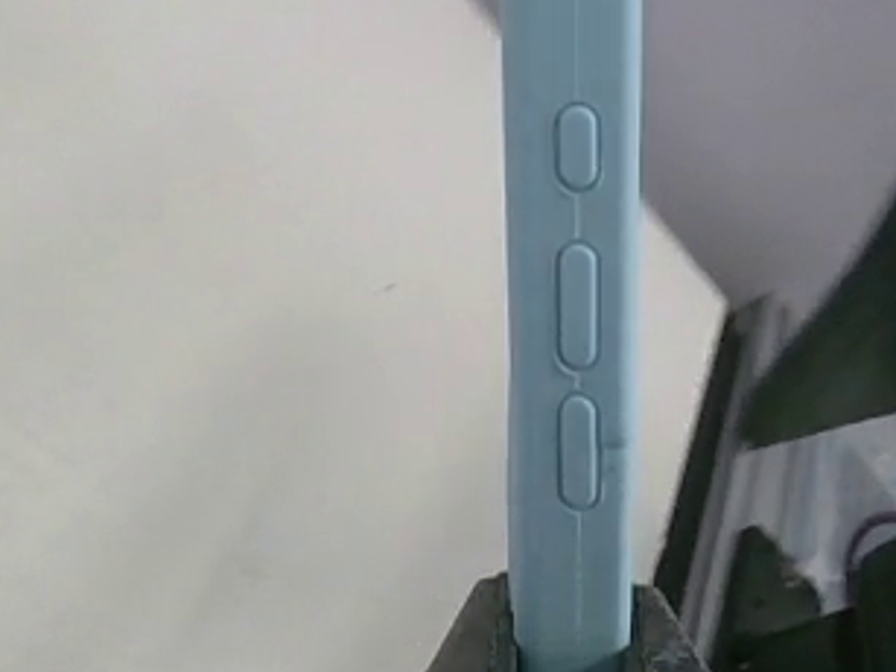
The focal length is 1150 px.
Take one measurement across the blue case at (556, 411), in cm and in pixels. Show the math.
Actual span: about 1.2 cm
Edges: (512, 411), (631, 411)
Apparent span = 631 - 512 = 119 px
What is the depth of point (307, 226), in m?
0.457
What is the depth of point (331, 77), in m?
0.503
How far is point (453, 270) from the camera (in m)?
0.517
